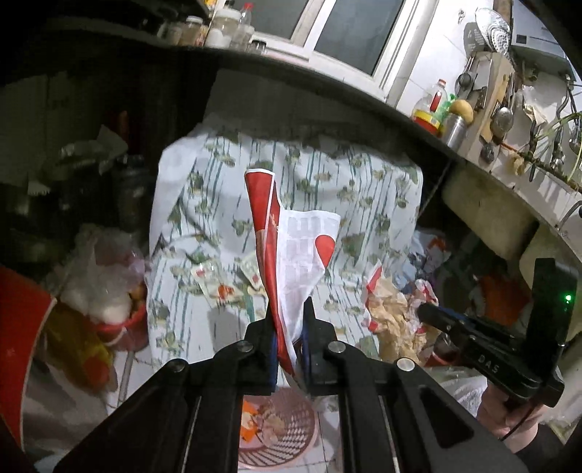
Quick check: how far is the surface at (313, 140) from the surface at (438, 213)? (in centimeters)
About 52.3 cm.
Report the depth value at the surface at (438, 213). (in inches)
About 27.3 in.
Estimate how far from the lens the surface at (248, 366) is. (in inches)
About 2.9 in.
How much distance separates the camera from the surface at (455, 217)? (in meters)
About 0.637 m.
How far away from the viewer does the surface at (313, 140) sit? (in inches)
About 24.1 in.
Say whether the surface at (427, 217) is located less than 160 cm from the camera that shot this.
Yes.
